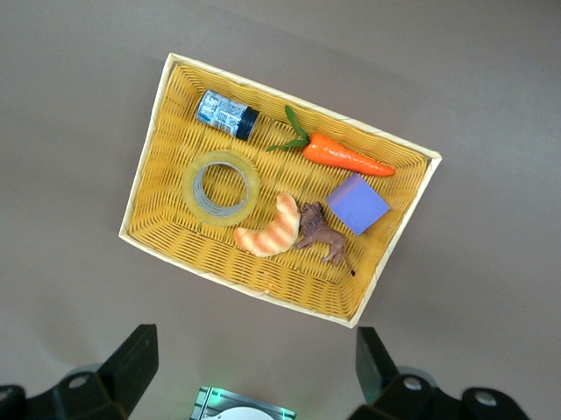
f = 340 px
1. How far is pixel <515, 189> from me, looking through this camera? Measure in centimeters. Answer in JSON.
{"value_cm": 52.7}
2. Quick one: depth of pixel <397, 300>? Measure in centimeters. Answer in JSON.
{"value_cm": 58.1}
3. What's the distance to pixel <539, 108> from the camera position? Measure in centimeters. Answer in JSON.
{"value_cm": 49.7}
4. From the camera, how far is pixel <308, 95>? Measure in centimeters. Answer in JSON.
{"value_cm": 50.5}
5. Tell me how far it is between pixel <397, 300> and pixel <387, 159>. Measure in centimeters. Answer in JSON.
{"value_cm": 24.6}
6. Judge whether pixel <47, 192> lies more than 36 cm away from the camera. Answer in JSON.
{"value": true}
